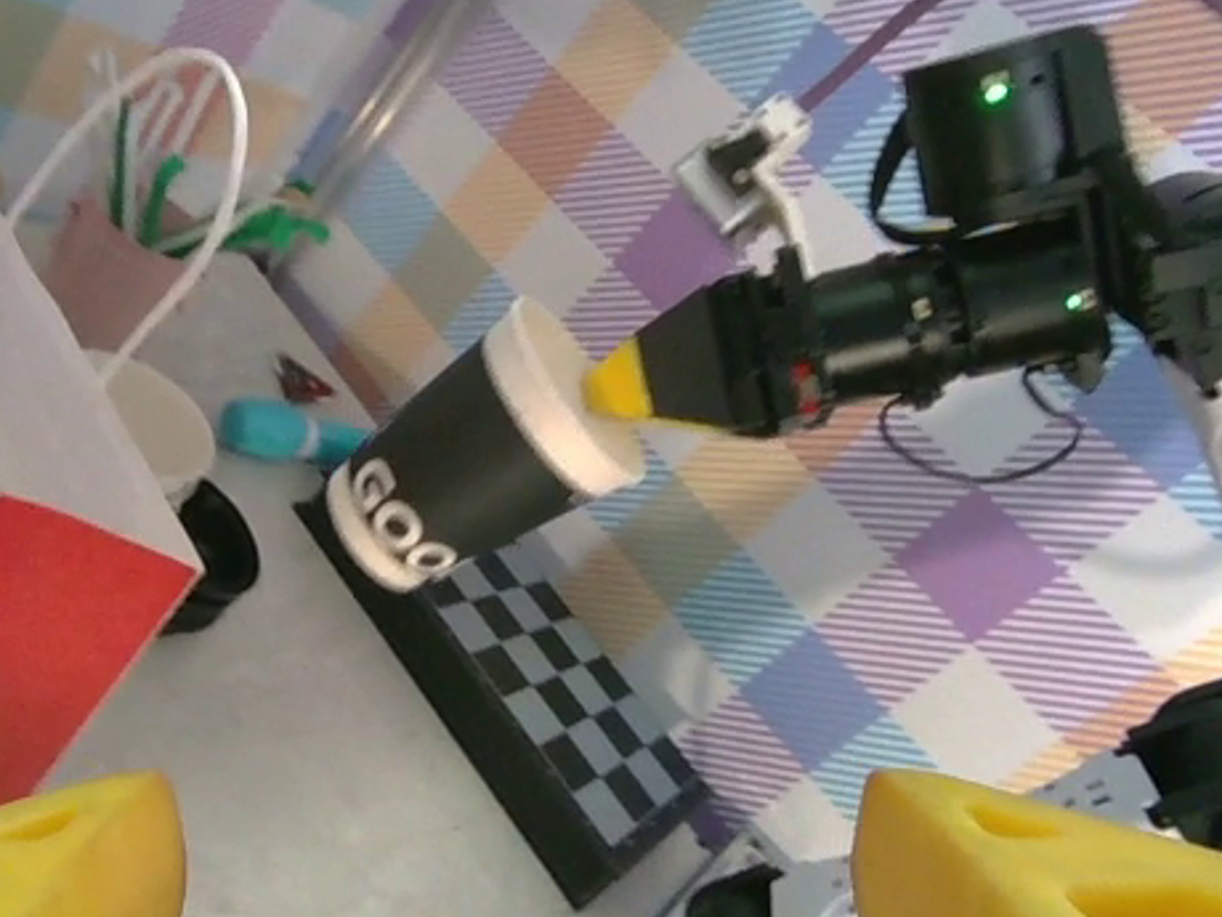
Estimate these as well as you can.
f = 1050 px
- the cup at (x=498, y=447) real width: 68 millimetres
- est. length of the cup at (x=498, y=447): 116 millimetres
